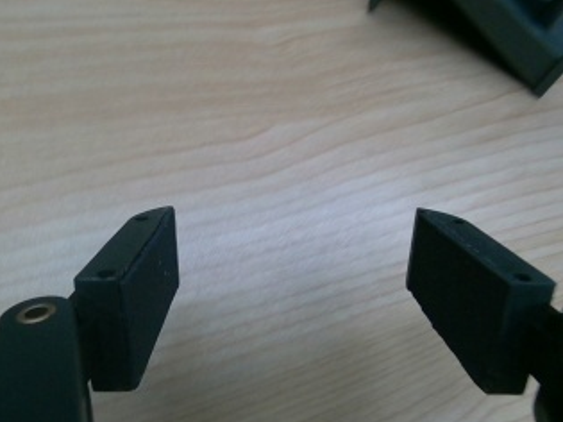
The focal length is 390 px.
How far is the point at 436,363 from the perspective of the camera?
123 millimetres

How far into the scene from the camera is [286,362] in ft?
0.382

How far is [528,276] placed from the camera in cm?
7.1

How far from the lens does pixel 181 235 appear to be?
5.18 inches

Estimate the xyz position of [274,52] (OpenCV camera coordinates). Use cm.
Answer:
(-0.4, -7.3, 18.0)

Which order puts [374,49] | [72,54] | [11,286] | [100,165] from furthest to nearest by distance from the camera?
[374,49] → [72,54] → [100,165] → [11,286]

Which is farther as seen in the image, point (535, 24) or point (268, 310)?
point (535, 24)

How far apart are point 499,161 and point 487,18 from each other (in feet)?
0.221

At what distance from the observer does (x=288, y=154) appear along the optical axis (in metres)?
0.153

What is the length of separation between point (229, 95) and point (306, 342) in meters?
0.104

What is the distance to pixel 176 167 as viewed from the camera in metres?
0.143

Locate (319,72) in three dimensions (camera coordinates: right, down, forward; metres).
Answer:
(0.017, -0.063, 0.178)

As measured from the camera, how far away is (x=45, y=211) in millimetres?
128

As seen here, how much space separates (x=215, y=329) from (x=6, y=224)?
7.9cm

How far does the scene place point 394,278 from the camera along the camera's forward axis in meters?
0.135

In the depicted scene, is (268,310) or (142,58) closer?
(268,310)

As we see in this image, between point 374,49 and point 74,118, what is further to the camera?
point 374,49

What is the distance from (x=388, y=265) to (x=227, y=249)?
2.19 inches

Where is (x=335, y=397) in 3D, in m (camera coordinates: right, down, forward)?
(0.015, 0.055, 0.114)

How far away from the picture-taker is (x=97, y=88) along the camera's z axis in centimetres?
15.6

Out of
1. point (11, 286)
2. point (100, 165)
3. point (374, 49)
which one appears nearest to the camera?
point (11, 286)

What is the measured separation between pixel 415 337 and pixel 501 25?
5.70 inches

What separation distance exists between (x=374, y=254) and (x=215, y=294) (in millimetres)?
57
